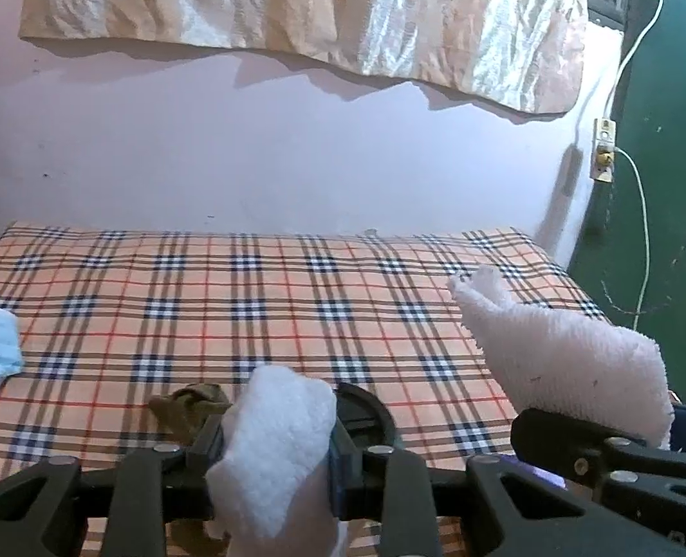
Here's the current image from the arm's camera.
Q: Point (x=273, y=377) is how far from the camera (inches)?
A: Point (x=273, y=377) sits about 5.0 inches away.
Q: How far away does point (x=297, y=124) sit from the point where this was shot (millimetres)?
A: It's 1030 millimetres away.
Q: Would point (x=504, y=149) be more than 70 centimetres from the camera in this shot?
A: yes
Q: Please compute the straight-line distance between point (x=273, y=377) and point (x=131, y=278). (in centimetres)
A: Around 48.1 centimetres, point to point.
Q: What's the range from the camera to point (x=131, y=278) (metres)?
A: Estimated at 0.546 metres.
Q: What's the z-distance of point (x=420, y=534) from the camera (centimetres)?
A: Close to 6.8 centimetres.
